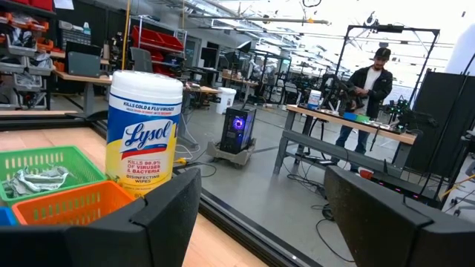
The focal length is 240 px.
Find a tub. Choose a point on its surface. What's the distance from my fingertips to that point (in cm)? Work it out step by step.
Where the fingertips would meet: pixel (262, 175), depth: about 10.9 cm
Tub: pixel (145, 130), depth: about 33.9 cm
Forward = object depth - fingertip depth = 33.9 - 10.9 = 23.0 cm
Right of the fingertips: about -14.3 cm
Down from the fingertips: about -2.5 cm
Straight-line distance = sqrt(forward^2 + right^2 + down^2) = sqrt(23.0^2 + (-14.3)^2 + (-2.5)^2) = 27.2 cm
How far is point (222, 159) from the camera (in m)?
2.870
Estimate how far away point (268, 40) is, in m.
5.041
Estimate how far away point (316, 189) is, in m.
2.606
